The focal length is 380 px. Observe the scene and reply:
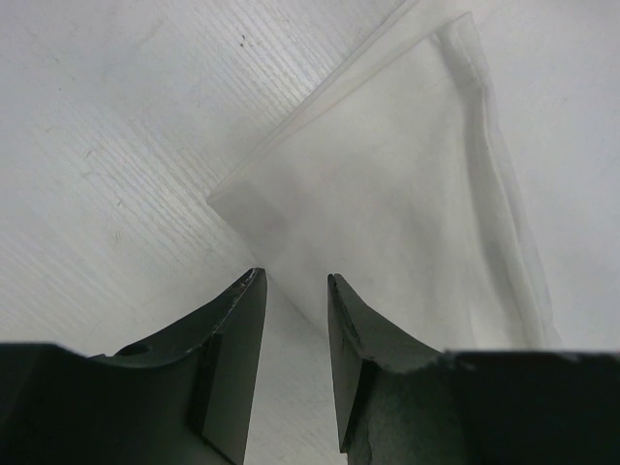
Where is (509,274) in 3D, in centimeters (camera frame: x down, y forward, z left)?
(2.0, 19.8, -10.5)

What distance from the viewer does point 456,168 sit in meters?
0.181

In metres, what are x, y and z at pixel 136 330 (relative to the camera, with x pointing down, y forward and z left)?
(0.047, 0.189, 0.086)

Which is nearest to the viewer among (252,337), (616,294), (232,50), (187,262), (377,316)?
(377,316)

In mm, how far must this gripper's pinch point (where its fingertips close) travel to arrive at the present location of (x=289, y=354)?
68

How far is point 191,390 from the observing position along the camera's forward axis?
62 mm

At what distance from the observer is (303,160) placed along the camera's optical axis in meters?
0.175

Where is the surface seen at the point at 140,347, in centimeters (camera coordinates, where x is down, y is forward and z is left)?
(2.2, 7.6, 3.3)

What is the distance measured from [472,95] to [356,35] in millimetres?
60

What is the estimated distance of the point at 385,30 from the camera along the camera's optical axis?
0.163 meters

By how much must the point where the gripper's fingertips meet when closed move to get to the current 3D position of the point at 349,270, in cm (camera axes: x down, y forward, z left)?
(0.0, 4.1, -2.6)

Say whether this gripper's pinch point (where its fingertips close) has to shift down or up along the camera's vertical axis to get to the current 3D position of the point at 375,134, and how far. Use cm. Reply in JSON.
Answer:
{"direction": "up", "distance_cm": 6.4}

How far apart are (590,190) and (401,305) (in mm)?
111

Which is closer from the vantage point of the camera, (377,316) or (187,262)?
(377,316)

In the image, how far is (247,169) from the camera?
0.173m

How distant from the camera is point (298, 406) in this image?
0.686 feet

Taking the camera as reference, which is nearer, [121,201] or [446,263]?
[121,201]

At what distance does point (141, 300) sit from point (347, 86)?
0.140 m

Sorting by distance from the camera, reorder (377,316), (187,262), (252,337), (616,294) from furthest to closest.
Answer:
(616,294) → (187,262) → (252,337) → (377,316)

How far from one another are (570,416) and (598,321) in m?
0.232

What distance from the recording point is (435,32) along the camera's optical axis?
0.165 m

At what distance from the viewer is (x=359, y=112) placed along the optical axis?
0.561 ft

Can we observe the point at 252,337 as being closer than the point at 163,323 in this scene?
Yes

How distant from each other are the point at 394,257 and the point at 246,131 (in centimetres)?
9.3

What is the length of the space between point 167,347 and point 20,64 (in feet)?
0.498

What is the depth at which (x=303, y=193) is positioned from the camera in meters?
0.179

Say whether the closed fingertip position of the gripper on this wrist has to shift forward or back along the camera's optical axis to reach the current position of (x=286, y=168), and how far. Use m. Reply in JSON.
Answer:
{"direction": "forward", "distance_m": 0.026}
